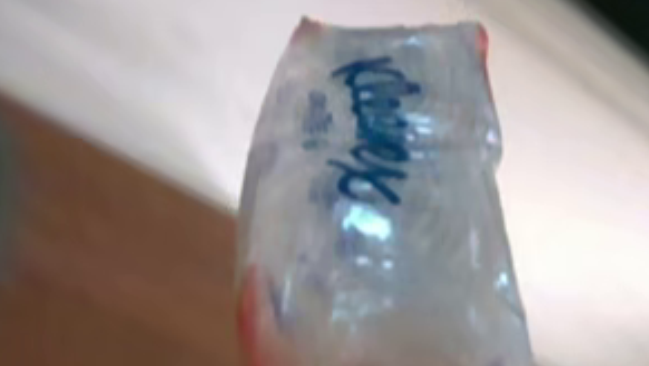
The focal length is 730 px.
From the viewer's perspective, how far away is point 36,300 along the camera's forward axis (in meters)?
0.616

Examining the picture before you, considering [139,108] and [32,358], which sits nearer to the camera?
[32,358]

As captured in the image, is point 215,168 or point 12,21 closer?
point 12,21

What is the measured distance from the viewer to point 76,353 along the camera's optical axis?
0.618m

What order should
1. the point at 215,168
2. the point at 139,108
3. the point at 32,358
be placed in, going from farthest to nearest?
1. the point at 215,168
2. the point at 139,108
3. the point at 32,358

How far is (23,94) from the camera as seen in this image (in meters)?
0.694

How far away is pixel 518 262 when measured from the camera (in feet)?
2.607

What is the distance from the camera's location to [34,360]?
595mm

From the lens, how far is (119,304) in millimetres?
659

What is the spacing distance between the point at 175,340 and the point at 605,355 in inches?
21.84

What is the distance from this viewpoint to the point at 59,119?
70.7cm

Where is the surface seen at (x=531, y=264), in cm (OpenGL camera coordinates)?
(22.9, -8.9, -79.5)

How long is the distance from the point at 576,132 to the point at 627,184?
8.9cm

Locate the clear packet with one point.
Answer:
[380,293]

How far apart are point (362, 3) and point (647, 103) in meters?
0.263

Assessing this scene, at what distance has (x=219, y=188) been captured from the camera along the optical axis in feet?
2.513

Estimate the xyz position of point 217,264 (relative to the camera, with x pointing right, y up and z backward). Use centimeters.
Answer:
(-10.5, -7.9, -74.1)

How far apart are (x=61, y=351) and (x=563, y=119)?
46.4 centimetres
